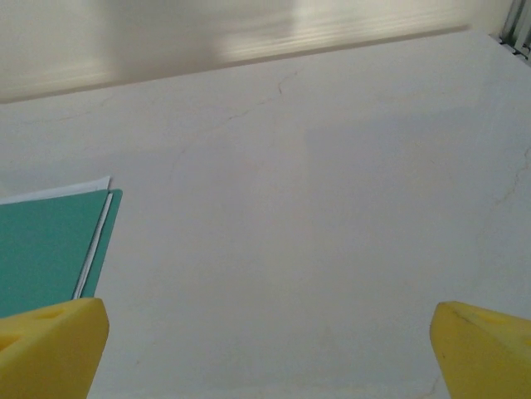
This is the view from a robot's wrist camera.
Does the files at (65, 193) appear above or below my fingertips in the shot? The files at (65, 193) appears above the fingertips in the shot.
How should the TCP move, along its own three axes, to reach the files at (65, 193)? You'd move 18.2 centimeters left, 5.4 centimeters down and 19.2 centimeters forward.
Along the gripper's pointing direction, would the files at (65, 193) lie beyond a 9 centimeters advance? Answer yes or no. Yes.
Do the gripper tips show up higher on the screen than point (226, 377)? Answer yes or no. Yes.
